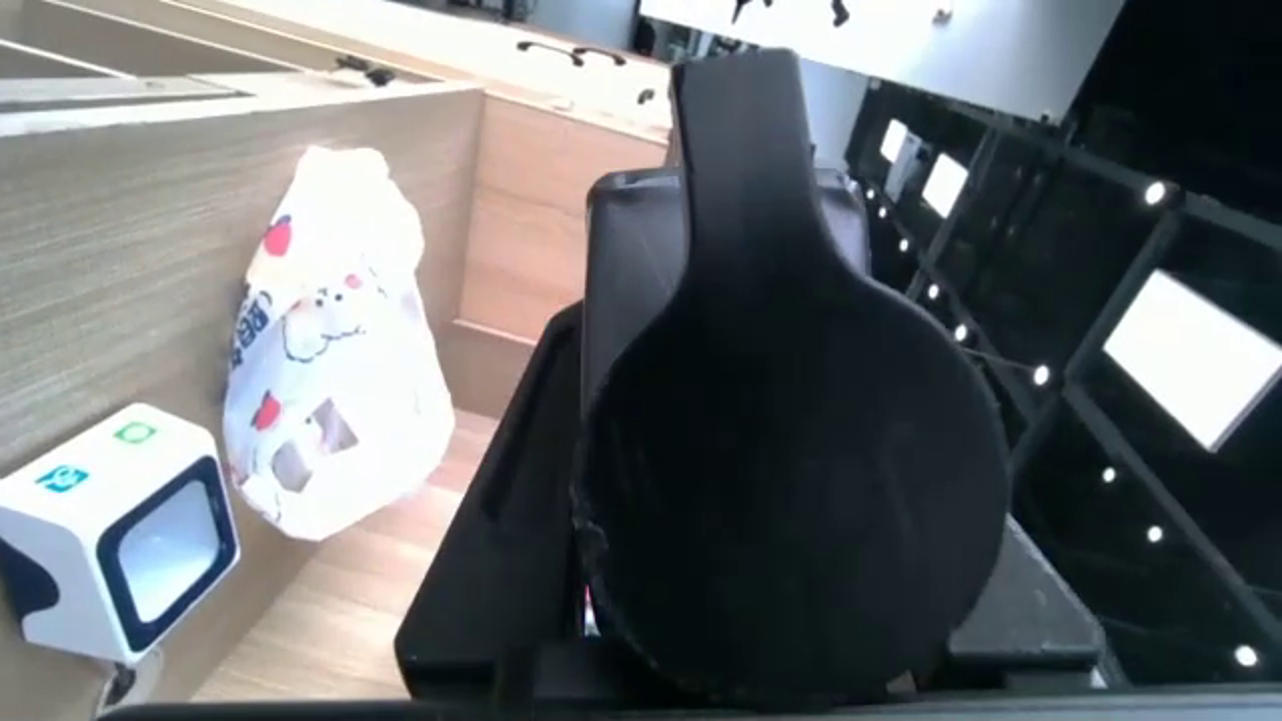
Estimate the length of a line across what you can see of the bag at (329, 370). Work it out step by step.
Actual size: about 27.5 cm
Edge pixels: (296, 175), (355, 521)
Size in pixels = sqrt((355 - 296)^2 + (521 - 175)^2) = 351 px
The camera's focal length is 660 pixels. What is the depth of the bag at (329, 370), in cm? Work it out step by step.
Distance = focal length * actual size / size in pixels = 660 * 27.5 / 351 = 51.7 cm
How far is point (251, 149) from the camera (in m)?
0.425
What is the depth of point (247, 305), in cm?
46.0
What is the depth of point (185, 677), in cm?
52.6
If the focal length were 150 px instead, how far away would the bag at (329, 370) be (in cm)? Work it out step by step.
Distance = focal length * actual size / size in pixels = 150 * 27.5 / 351 = 11.8 cm
